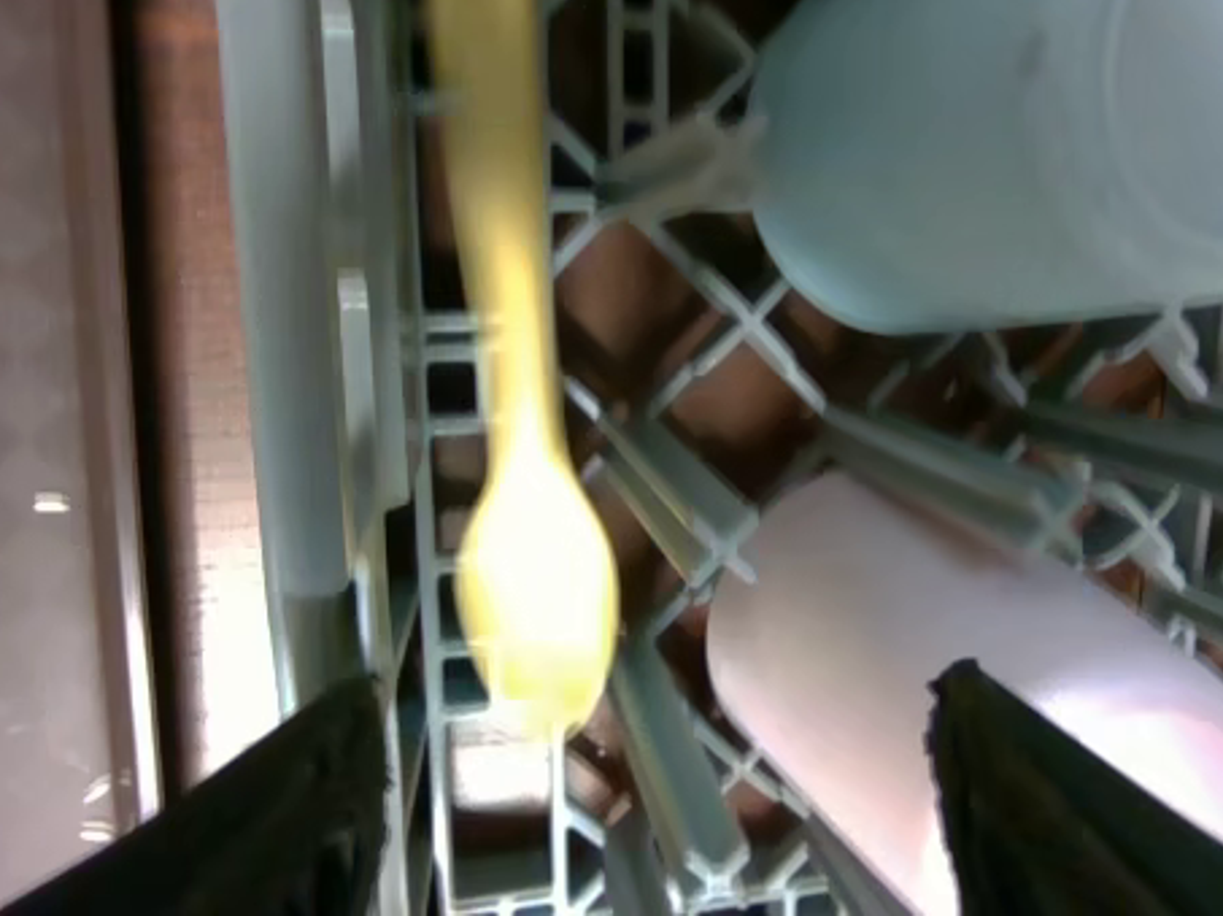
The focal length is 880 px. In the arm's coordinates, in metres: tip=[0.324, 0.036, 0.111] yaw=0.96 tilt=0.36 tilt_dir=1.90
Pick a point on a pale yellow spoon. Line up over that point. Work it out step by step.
Pale yellow spoon: pixel (538, 617)
Where the gripper would land: (554, 539)
Offset right in the image ≈ -0.004 m
Offset up in the image ≈ -0.015 m
Image right, in the arm's axes = (cos(yaw), sin(yaw)) = (cos(0.96), sin(0.96)) = (0.574, 0.819)
Image up, in the arm's axes = (-sin(yaw), cos(yaw)) = (-0.819, 0.574)
Move = offset right · image right + offset up · image up = -0.004 · (0.574, 0.819) + (-0.015) · (-0.819, 0.574) = (0.010, -0.012) m
New position = tip + move = (0.324, 0.036) + (0.010, -0.012) = (0.334, 0.024) m
Distance to move = √(0.010² + (-0.012)²) = 0.016 m
Lined up before the move (within 0.02 m)? 0.016 < 0.02, so yes
